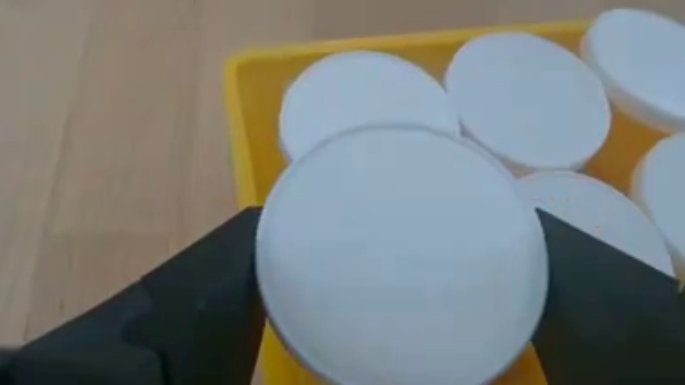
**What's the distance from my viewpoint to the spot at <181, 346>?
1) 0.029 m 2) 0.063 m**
2

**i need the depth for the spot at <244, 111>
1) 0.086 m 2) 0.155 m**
2

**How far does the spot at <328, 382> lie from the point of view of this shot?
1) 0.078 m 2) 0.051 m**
1

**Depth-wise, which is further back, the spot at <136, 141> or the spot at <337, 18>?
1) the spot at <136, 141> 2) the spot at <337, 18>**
2

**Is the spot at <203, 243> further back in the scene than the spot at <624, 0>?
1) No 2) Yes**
1

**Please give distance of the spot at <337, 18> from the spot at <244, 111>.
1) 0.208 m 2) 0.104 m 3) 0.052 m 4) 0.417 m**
2

